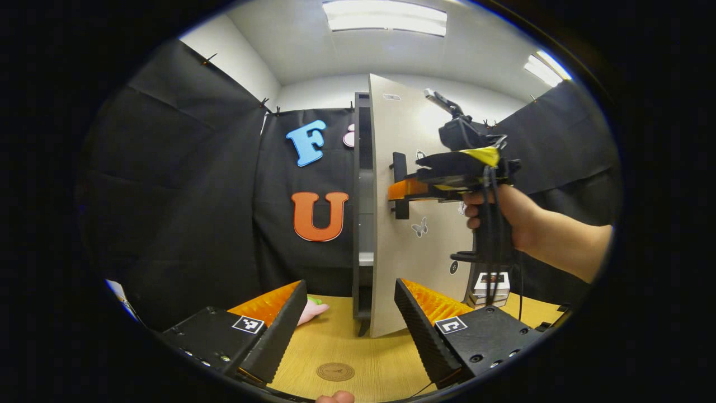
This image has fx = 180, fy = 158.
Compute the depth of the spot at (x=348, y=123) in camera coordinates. 1.031 meters
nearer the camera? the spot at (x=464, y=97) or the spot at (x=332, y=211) the spot at (x=332, y=211)
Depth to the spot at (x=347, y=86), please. 1.467 meters
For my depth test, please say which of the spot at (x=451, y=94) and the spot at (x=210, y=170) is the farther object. the spot at (x=451, y=94)
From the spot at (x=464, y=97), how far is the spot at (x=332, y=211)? 1.910 meters
